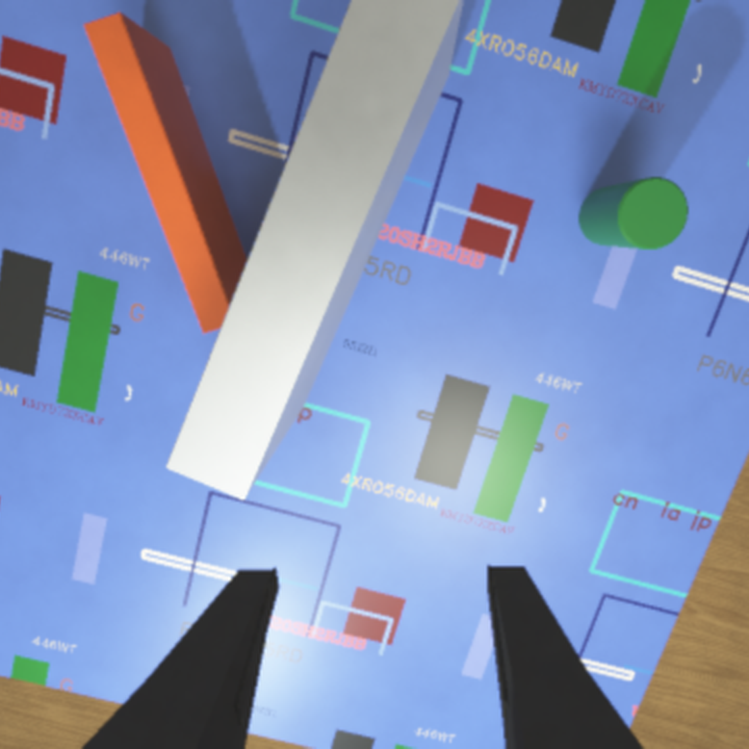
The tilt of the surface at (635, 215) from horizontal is 0 deg.
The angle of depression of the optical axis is 76 deg.
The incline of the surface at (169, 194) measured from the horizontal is 0 deg.
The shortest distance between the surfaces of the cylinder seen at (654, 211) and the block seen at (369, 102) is 97 mm.
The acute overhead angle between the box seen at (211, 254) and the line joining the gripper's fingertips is 74 deg.
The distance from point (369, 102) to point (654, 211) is 141 mm.
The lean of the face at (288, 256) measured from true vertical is 90 deg.
